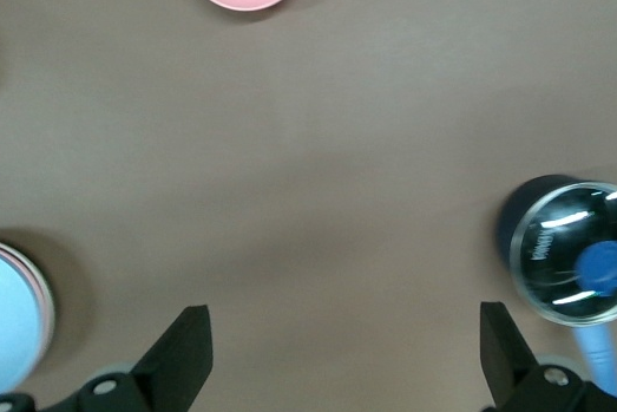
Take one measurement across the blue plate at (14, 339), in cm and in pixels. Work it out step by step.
Real size ≈ 14.9 cm
Edges: (25, 257), (25, 378)
Size in the image = 378 - 257 = 121 px
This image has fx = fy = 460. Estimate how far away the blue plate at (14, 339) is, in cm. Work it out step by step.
Distance from the camera = focal length · real size / size in the image = 460 · 14.9 / 121 = 56.6 cm
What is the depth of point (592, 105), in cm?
59.6
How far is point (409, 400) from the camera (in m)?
0.624
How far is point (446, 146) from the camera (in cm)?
59.4
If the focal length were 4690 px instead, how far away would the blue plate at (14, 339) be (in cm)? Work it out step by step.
Distance from the camera = focal length · real size / size in the image = 4690 · 14.9 / 121 = 577.5 cm
